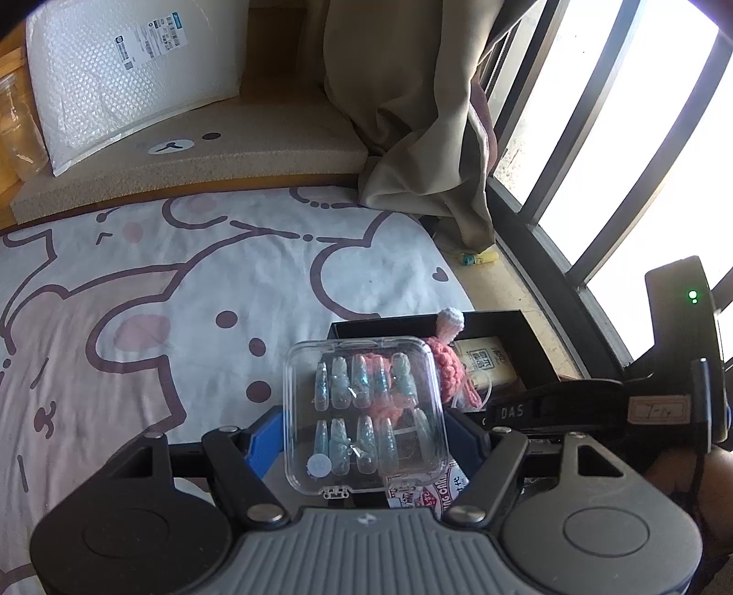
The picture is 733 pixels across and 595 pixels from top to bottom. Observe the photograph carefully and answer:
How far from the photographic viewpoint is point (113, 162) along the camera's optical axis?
33.0cm

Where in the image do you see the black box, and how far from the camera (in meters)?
[513, 330], 0.327 meters

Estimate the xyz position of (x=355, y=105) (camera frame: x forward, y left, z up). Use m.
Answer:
(0.500, 0.018, 0.398)

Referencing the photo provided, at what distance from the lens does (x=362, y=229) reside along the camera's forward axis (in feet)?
1.43

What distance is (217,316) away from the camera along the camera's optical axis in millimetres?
306

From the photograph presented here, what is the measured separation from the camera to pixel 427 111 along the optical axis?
1.385 ft

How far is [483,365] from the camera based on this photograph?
31.7 centimetres

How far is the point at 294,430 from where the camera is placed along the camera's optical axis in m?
0.13

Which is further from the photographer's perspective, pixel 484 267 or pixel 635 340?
pixel 484 267

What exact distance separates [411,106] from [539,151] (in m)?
0.21

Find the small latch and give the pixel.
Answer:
[337, 493]

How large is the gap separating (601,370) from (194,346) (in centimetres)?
45.2

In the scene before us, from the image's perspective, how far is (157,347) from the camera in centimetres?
27.2

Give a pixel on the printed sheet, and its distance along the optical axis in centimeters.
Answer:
(138, 284), 30.5 centimeters

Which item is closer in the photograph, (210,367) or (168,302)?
(210,367)

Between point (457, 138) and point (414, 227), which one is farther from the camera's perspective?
point (414, 227)

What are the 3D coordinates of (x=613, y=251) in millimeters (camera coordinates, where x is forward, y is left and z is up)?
(334, -308, 102)

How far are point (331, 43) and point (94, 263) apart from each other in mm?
534

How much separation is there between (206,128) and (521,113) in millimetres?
486

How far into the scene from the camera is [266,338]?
0.30 m
